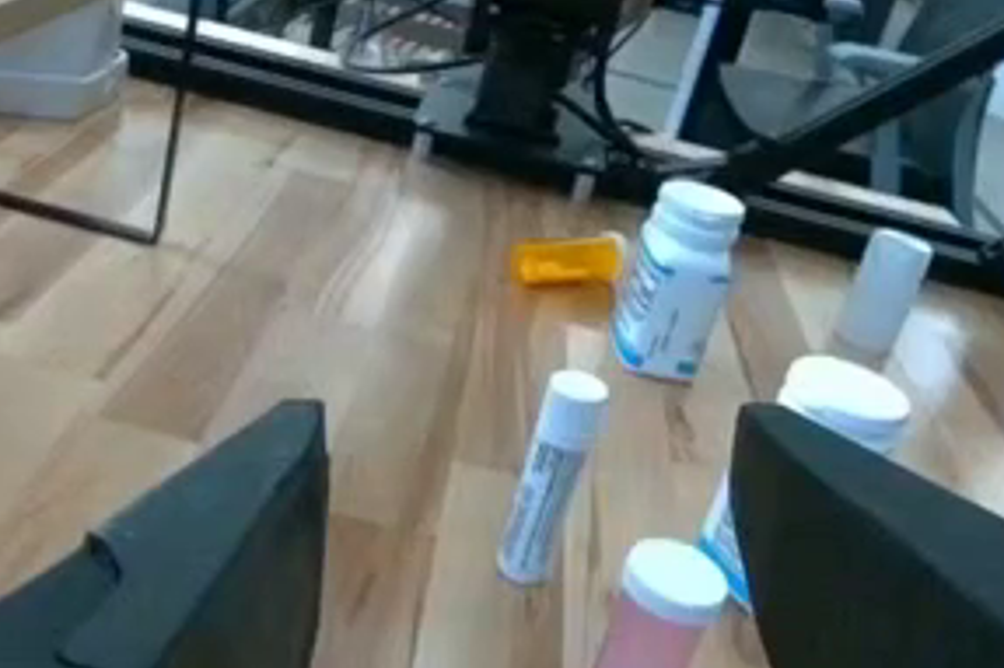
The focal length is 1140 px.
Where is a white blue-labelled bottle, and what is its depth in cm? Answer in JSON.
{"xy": [676, 281], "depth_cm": 50.9}
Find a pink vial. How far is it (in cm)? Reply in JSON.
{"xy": [669, 599], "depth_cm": 28.3}
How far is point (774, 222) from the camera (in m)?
0.75
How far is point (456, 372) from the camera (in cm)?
48.8
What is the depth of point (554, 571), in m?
0.38
